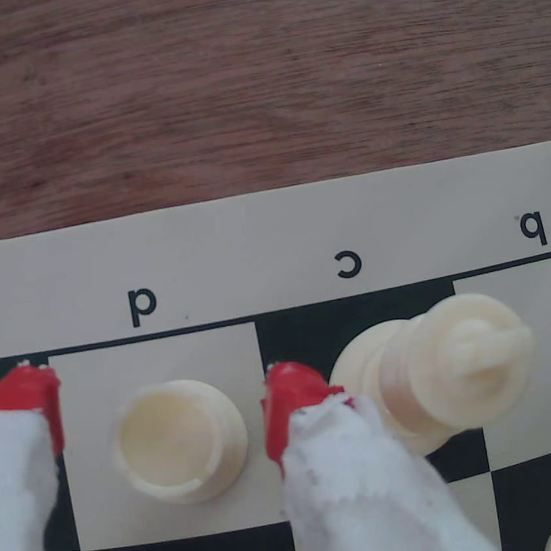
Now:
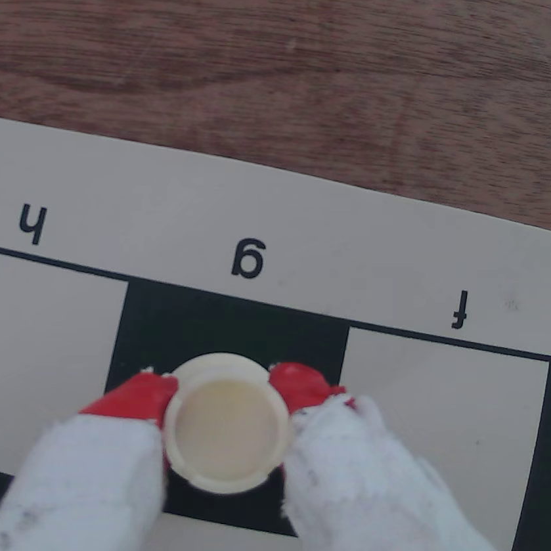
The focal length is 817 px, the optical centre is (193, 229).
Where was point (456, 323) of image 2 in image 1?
out of view
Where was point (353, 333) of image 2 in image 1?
out of view
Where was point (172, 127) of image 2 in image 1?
out of view
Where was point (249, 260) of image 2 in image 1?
out of view
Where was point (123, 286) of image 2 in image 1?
out of view
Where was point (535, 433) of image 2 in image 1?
out of view
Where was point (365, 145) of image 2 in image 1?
out of view
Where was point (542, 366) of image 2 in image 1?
out of view
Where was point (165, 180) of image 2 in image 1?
out of view
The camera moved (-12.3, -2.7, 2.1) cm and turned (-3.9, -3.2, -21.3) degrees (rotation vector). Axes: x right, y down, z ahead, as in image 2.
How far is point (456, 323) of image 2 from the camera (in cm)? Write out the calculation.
In image 1: out of view, so can't triangulate
Estimated depth: about 13.2 cm
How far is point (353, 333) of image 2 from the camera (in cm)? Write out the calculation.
In image 1: out of view, so can't triangulate
Estimated depth: about 13.2 cm
